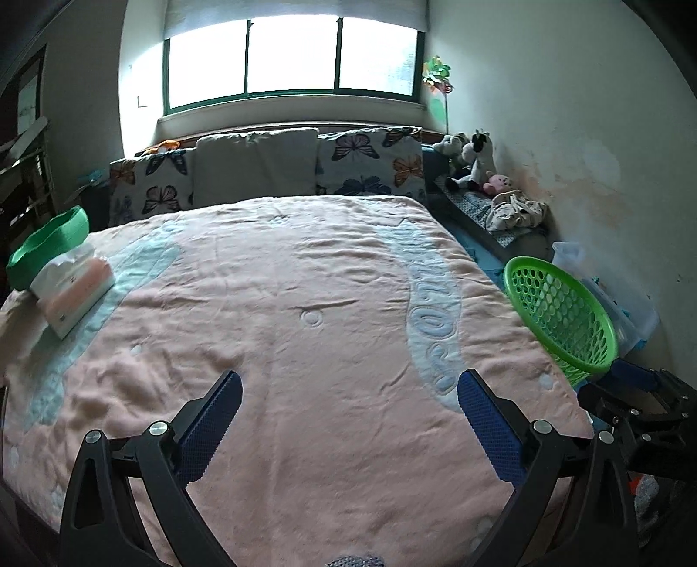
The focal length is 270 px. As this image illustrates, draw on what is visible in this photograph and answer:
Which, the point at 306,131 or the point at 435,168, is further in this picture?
the point at 435,168

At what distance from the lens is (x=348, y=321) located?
0.308 meters

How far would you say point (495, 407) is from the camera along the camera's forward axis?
78mm

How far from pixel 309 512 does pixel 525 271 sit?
523 millimetres

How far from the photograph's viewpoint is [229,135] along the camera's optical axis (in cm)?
100.2

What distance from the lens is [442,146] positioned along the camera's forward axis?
1.272 m

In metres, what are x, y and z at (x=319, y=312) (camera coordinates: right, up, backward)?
(-0.033, -0.019, -0.315)

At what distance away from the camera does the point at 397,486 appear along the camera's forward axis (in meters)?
0.169

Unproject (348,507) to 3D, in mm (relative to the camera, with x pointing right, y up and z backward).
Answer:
(1, -157, -155)

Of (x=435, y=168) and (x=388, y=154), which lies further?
(x=435, y=168)

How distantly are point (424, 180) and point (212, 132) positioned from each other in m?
1.416

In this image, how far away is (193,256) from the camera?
402 millimetres

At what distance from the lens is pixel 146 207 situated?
3.101 feet

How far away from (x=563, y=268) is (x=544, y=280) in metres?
0.320

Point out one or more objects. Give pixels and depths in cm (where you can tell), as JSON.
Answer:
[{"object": "green basin", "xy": [47, 245]}, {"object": "basket", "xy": [561, 323], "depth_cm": 44.6}, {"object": "tissue pack", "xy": [74, 292]}]

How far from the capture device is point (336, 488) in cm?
16.7

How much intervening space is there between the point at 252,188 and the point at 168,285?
87.8 centimetres

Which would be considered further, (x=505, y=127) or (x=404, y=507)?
(x=505, y=127)
